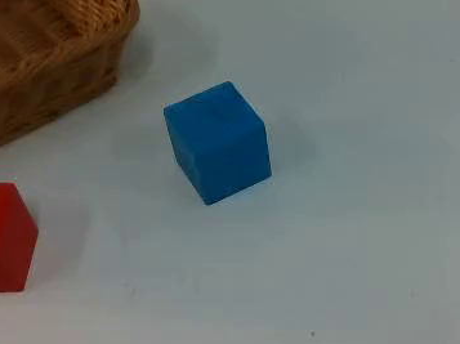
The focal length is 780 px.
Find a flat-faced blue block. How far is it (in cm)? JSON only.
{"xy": [215, 128], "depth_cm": 49.3}
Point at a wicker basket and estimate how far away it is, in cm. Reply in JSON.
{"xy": [12, 23], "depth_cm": 63.4}
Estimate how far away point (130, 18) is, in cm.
54.0
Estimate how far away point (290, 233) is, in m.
0.497
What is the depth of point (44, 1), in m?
0.648
